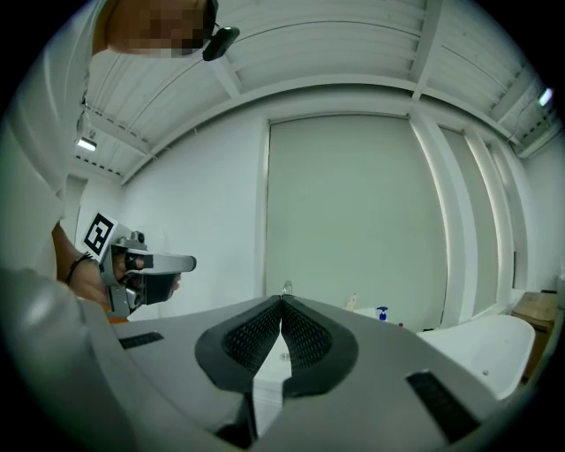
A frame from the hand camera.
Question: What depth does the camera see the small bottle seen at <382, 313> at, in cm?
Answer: ~44.3 centimetres

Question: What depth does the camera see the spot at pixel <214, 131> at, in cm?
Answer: ~125.7 centimetres

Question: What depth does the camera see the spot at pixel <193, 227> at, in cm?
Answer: ~103.9 centimetres

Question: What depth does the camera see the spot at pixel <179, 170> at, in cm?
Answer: ~127.0 centimetres

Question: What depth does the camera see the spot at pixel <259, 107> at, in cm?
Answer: ~113.8 centimetres

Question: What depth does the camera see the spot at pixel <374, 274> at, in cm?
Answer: ~82.2 centimetres

